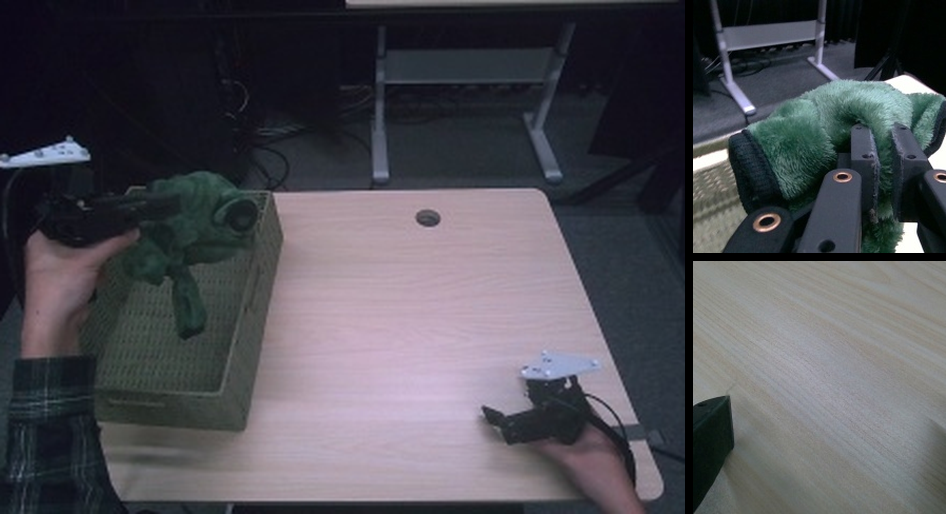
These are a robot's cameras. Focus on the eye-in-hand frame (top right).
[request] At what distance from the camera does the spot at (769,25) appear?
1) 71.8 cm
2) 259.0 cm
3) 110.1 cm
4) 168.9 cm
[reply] 4)
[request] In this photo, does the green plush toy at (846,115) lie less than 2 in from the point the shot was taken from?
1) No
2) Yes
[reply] 1)
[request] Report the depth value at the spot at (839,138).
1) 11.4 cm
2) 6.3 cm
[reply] 1)
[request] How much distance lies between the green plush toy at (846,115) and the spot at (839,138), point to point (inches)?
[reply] 0.5 in
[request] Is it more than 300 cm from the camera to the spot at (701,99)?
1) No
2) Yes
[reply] 1)
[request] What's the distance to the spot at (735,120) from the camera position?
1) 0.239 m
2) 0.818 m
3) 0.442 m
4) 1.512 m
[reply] 4)
